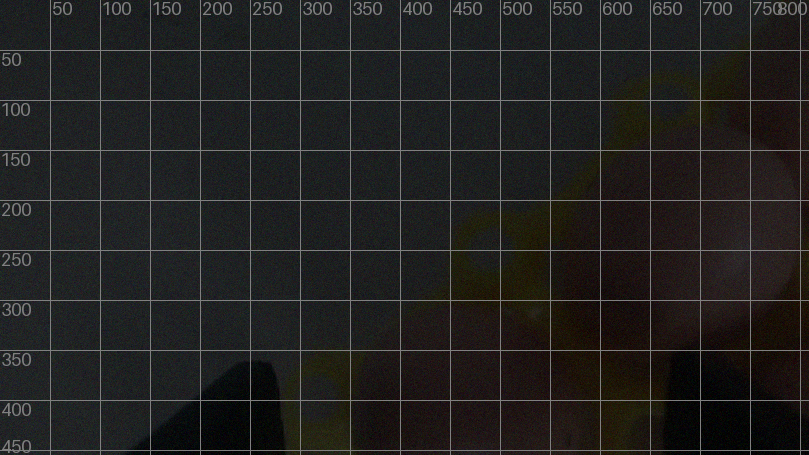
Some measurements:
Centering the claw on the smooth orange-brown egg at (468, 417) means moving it 1mm left and 3mm down.
